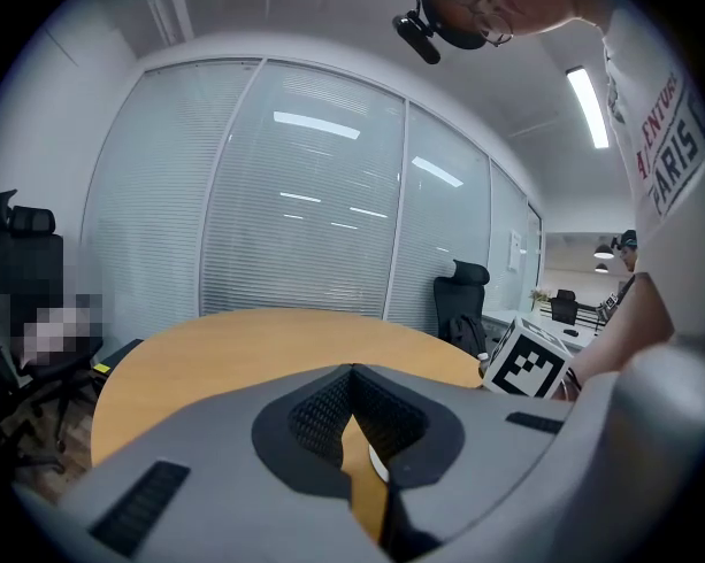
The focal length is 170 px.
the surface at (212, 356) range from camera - 33.2 centimeters
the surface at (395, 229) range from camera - 102.6 centimeters
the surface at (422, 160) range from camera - 103.4 centimeters
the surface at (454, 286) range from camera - 112.1 centimeters
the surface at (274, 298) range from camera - 85.9 centimeters
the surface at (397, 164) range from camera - 97.9 centimeters
